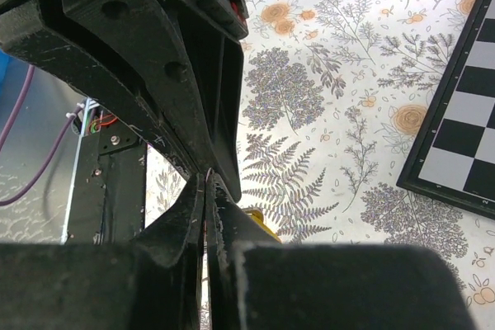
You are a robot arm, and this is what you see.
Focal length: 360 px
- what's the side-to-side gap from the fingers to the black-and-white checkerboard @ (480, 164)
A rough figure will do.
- 25 centimeters to the right, more or less.
